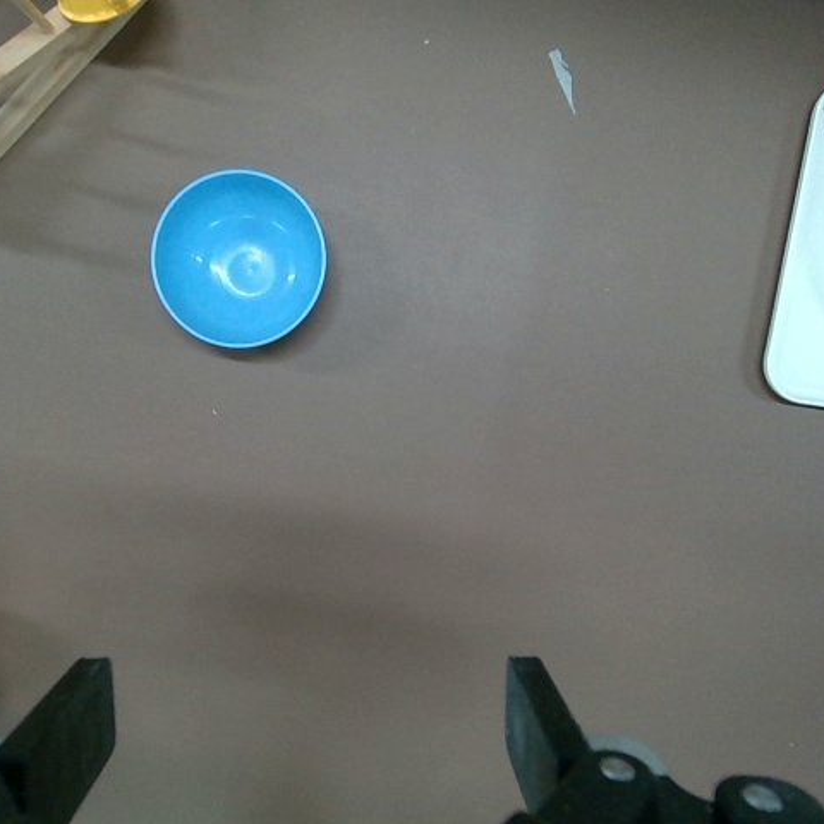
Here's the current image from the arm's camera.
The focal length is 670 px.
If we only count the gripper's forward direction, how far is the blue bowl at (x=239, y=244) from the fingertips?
Approximately 392 mm.

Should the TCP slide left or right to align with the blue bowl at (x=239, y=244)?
Left, that's it.

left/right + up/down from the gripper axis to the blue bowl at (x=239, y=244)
The gripper should go 84 mm to the left and 171 mm up.

